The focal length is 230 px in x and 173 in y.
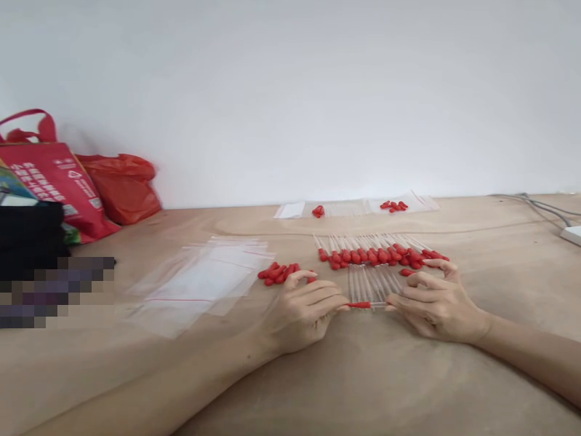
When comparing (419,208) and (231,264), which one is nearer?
(231,264)

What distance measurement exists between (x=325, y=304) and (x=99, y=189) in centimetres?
64.3

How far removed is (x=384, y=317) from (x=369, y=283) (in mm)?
65

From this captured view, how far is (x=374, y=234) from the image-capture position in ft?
1.53

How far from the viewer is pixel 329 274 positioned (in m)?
0.39

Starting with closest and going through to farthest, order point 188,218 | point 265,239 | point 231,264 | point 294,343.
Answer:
point 294,343 < point 231,264 < point 265,239 < point 188,218

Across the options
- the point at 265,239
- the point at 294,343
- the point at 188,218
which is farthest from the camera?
the point at 188,218

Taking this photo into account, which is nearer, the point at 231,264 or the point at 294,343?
the point at 294,343

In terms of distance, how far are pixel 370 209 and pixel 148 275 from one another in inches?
18.81

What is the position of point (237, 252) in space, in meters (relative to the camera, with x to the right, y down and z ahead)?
(-0.093, 0.084, 0.482)

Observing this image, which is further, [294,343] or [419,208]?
[419,208]

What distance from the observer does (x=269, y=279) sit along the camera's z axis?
15.22 inches

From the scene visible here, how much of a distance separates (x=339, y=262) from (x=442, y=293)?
18.1 cm

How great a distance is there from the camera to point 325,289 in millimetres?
281

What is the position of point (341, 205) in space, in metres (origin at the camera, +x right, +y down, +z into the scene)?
(0.145, -0.045, 0.636)

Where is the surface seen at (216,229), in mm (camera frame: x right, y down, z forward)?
(-163, 34, 602)

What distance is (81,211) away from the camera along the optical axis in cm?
62.1

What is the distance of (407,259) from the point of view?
36.2cm

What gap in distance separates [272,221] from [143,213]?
0.37m

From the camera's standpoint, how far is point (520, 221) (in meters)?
0.42

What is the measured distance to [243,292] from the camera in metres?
0.39

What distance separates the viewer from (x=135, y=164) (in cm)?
66.8

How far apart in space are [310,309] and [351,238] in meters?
0.24
